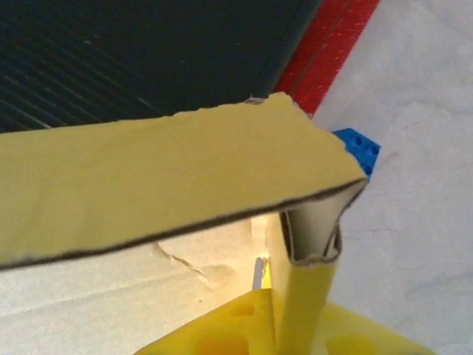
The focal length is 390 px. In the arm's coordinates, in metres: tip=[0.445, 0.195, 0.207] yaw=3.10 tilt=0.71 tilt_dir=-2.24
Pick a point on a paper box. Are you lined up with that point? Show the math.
Paper box: at (143, 186)
Where the gripper would land, going straight down: (153, 246)
Offset right in the picture ~ -0.035 m
Offset up in the picture ~ 0.029 m
Picture right, in the arm's axes = (cos(yaw), sin(yaw)) = (cos(3.10), sin(3.10)) = (-0.999, 0.042)
Picture up, in the arm's axes = (-sin(yaw), cos(yaw)) = (-0.042, -0.999)
Move = offset right * picture right + offset up * picture up = -0.035 * (-0.999, 0.042) + 0.029 * (-0.042, -0.999) = (0.034, -0.030) m
Goal = tip + move = (0.445, 0.195) + (0.034, -0.030) = (0.479, 0.165) m
Length of the move = sqrt(0.034**2 + (-0.030)**2) = 0.045 m
Lined up (within 0.02 m)? 0.045 >= 0.02, so no
